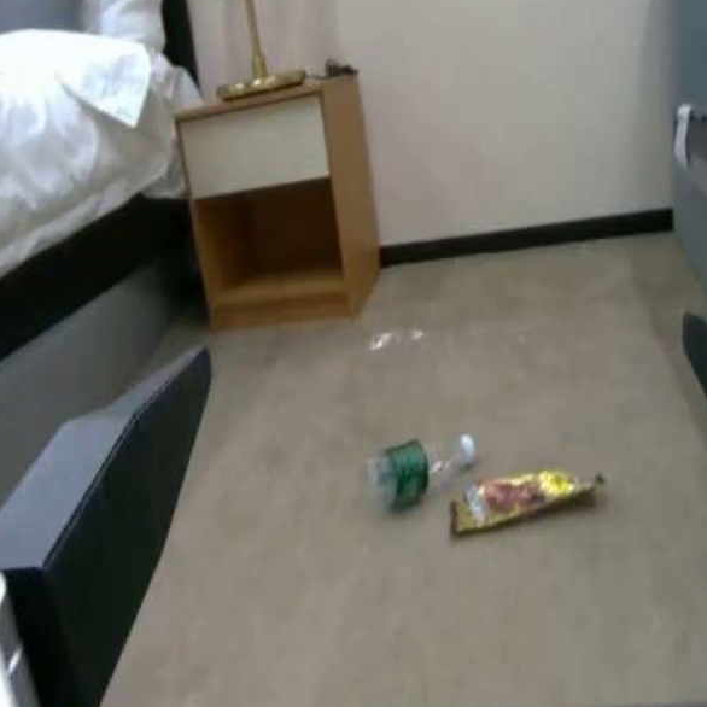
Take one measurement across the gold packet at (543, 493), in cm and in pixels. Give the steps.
True size ≈ 21.0 cm
Edge pixels: (451, 512), (604, 482)
Size in the image = sqrt((604 - 451)^2 + (512 - 482)^2) = 156 px
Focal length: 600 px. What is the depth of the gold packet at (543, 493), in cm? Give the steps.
Distance = focal length * true size / size in the image = 600 * 21.0 / 156 = 80.8 cm
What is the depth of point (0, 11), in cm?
137.3
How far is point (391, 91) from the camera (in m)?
1.67
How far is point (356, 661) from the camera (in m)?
0.65
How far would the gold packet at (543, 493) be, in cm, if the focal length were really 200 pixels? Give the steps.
Distance = focal length * true size / size in the image = 200 * 21.0 / 156 = 26.9 cm
